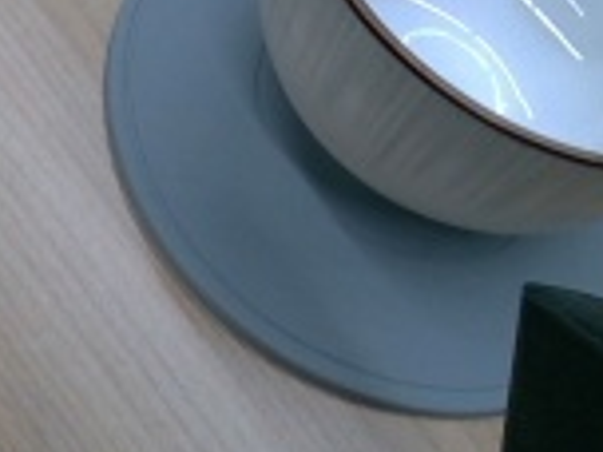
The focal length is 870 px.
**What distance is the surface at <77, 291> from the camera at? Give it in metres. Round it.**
Roughly 0.19 metres.

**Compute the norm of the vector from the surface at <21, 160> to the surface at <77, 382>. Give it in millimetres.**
Roughly 55 millimetres.

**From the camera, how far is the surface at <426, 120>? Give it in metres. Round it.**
Roughly 0.16 metres.

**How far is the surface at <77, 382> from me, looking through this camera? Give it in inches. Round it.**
Roughly 7 inches.

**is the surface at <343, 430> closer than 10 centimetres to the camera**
No.

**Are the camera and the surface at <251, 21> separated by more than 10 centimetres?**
Yes.

